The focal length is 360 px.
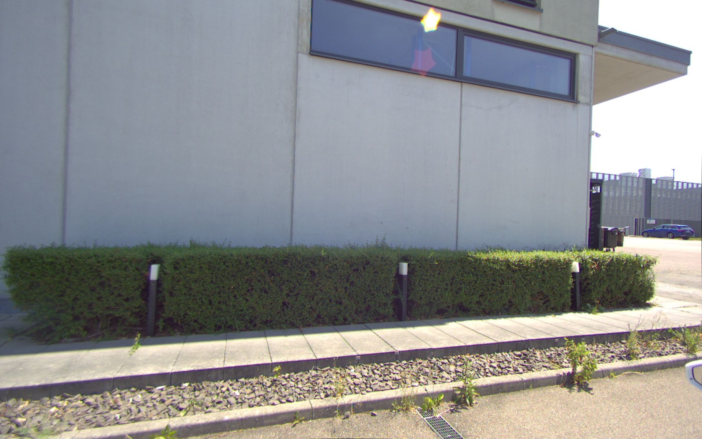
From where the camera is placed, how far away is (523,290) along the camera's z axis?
5.24m

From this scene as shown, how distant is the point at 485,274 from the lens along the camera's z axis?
5.06 metres

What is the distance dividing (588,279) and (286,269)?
15.7 feet

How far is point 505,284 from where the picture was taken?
5122mm

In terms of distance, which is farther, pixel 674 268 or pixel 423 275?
pixel 674 268

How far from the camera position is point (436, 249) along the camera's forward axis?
5196mm

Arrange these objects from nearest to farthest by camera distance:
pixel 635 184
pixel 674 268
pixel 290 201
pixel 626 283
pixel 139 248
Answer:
pixel 139 248
pixel 290 201
pixel 626 283
pixel 674 268
pixel 635 184

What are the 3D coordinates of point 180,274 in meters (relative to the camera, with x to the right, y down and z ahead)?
(-1.84, 0.53, 3.82)

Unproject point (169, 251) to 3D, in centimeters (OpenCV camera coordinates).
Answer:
(-223, 34, 436)

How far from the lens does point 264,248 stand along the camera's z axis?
476 centimetres

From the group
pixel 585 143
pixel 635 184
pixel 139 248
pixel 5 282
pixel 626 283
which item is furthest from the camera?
pixel 635 184

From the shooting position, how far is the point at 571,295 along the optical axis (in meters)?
5.58

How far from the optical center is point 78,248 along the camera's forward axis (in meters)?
3.92

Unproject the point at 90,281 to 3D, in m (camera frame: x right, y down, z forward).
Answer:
(-2.61, 0.56, 3.57)

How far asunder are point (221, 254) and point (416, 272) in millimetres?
2420

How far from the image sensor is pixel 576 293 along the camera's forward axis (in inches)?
229

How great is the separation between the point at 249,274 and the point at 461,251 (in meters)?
3.55

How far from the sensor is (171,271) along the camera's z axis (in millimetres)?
3806

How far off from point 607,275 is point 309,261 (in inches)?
193

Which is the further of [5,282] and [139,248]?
[139,248]

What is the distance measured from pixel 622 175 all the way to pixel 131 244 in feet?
231

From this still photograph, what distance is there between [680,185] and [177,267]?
81.9 m

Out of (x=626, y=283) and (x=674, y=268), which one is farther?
(x=674, y=268)
